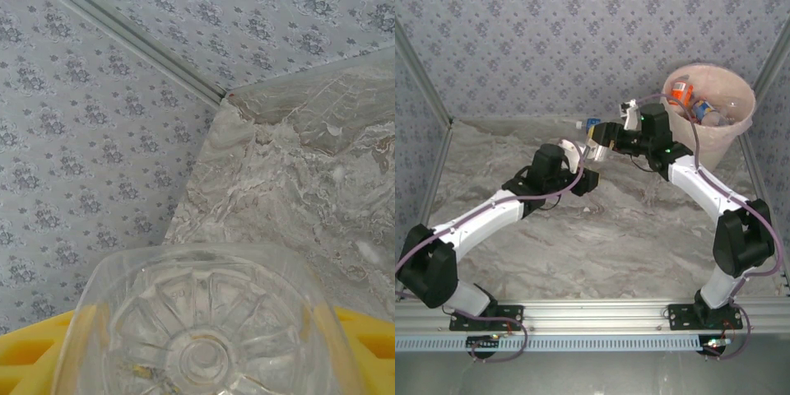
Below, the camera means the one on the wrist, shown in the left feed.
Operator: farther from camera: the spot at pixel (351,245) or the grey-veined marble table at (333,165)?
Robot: The grey-veined marble table at (333,165).
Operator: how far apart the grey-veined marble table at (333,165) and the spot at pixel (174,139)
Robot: Approx. 42.3 cm.
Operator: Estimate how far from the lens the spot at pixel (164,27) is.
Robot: Approx. 61.7 cm.
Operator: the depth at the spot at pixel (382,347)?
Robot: Approx. 7.0 cm.
